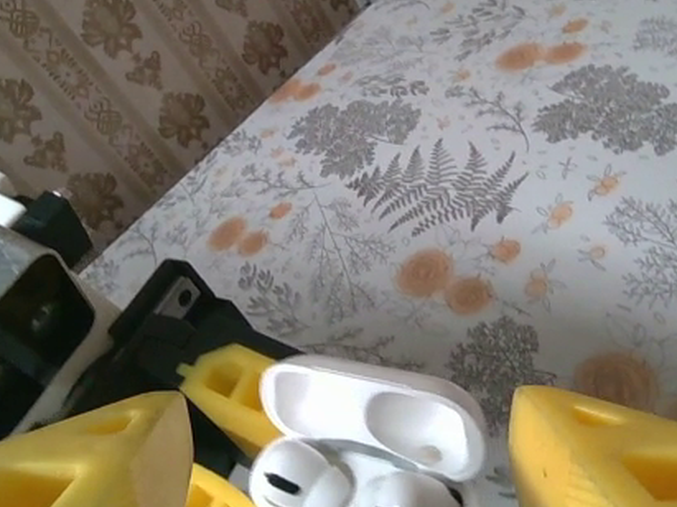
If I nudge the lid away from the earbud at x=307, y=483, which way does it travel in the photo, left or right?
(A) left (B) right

B

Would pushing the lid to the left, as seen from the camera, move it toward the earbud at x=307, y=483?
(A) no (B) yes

B

